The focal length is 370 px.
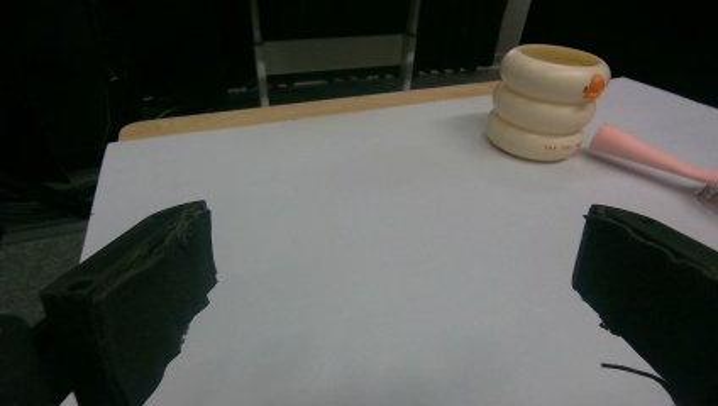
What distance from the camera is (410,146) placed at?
0.407 metres

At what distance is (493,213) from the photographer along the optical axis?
1.033 feet

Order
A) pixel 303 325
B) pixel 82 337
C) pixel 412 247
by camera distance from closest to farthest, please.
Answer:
pixel 82 337, pixel 303 325, pixel 412 247

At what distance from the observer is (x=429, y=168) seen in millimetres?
371

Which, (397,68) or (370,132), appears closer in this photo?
(370,132)

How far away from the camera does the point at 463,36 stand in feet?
7.195

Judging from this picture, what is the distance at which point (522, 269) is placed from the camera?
26.4 centimetres

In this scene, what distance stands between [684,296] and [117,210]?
345 millimetres

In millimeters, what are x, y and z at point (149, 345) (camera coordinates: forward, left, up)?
(65, 38, -26)

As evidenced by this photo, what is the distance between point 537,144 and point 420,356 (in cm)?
26.8

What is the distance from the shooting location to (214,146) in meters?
0.387

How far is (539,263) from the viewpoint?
0.270 meters

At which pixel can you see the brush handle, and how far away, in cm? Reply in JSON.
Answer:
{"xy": [651, 156], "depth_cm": 35.0}

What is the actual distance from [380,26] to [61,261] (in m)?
1.603

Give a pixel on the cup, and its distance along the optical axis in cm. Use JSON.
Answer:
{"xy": [547, 102], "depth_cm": 35.3}

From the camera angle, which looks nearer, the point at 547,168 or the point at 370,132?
the point at 547,168

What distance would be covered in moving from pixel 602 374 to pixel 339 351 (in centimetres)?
14.6

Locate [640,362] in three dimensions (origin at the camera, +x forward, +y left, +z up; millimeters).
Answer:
(207, -160, -91)

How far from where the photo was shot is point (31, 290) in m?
0.988
